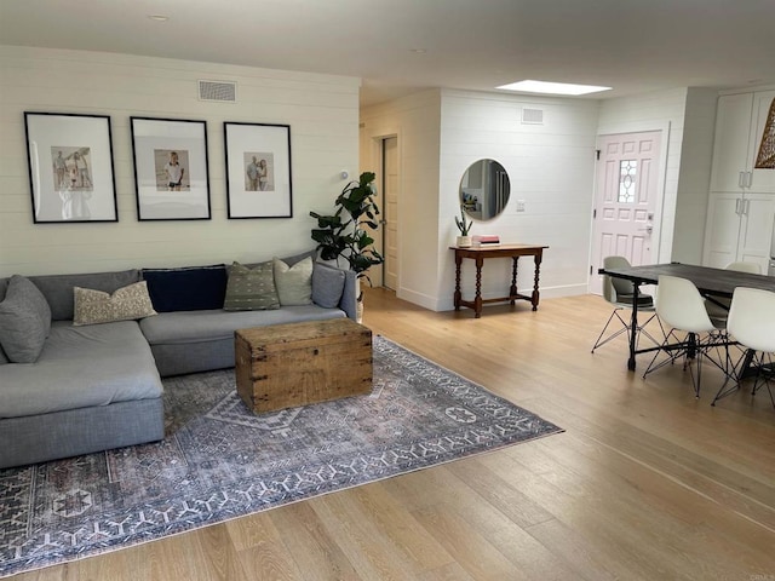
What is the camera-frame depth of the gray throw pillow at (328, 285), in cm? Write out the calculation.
Edges: (327, 264), (327, 308)
Physical span parallel to the image plane ≈ 38.0 cm
Span in pixels = 308 − 264 = 44 px
Focal length ≈ 570 px
Depth = focal length × physical span ÷ span in pixels = 570 × 38.0 ÷ 44 = 492.3 cm
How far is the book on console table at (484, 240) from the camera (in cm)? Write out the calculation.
Edges: (471, 240), (499, 240)
Physical span parallel to the image plane ≈ 33.0 cm
Span in pixels = 499 − 471 = 28 px
Depth = focal length × physical span ÷ span in pixels = 570 × 33.0 ÷ 28 = 671.8 cm
